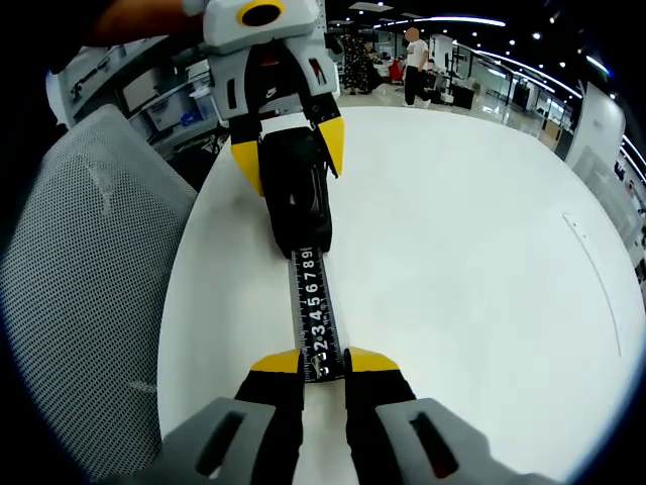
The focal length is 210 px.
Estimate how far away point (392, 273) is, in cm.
16.0
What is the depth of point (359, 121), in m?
0.367
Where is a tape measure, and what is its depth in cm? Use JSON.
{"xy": [321, 351], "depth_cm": 11.3}
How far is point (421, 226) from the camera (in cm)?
18.7
